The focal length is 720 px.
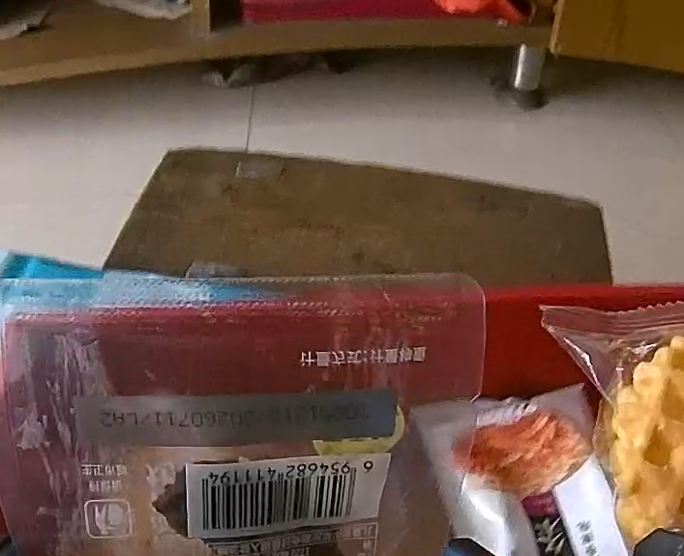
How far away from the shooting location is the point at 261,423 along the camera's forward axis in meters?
0.123

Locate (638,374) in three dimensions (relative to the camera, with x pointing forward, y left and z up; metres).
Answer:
(0.163, -0.072, -0.021)

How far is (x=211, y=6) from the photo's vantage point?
0.784 meters

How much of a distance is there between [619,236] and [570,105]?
25.8cm

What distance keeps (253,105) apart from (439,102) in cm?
24.2

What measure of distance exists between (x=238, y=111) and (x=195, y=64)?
138 mm

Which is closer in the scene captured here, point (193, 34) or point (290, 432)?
point (290, 432)

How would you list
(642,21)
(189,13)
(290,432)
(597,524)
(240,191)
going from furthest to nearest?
(189,13), (642,21), (240,191), (597,524), (290,432)

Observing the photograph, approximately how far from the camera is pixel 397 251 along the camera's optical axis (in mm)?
388

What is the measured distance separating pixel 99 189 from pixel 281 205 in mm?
467

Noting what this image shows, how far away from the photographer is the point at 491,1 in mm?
811

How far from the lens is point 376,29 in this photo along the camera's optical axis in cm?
81.3

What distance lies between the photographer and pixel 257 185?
424 millimetres

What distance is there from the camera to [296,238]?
392 millimetres

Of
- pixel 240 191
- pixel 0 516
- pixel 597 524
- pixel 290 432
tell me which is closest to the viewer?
pixel 290 432

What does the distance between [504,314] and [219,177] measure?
0.235 metres

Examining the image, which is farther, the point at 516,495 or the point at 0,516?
the point at 516,495

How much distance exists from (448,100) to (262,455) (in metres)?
0.879

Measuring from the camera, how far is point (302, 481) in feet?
0.412

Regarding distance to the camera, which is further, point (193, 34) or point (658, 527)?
point (193, 34)

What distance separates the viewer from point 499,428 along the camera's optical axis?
0.253 metres

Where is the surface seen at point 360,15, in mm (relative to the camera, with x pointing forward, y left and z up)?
(808, -28, 306)

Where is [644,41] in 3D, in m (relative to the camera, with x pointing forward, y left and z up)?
(0.782, -0.365, 0.289)
